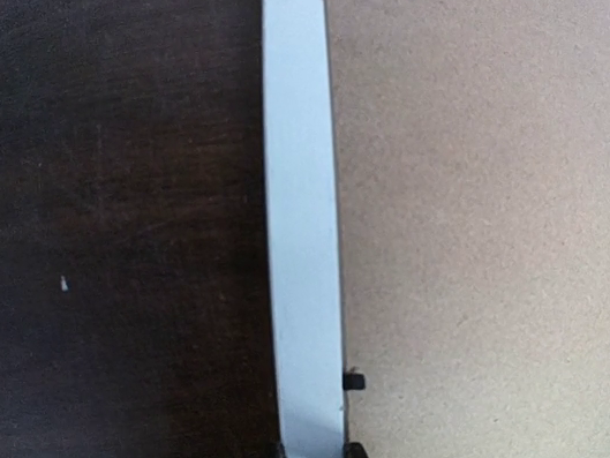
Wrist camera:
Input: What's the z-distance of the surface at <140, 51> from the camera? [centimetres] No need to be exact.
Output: Maybe 10 cm.
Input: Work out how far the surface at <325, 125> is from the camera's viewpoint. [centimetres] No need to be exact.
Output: I'd estimate 9 cm.
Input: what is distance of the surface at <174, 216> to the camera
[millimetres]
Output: Maybe 97 mm.
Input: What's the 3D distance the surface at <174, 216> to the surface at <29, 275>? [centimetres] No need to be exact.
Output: I get 5 cm.
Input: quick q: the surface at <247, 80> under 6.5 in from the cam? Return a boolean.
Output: true
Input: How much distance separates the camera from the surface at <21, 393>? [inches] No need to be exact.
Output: Close to 3 in.
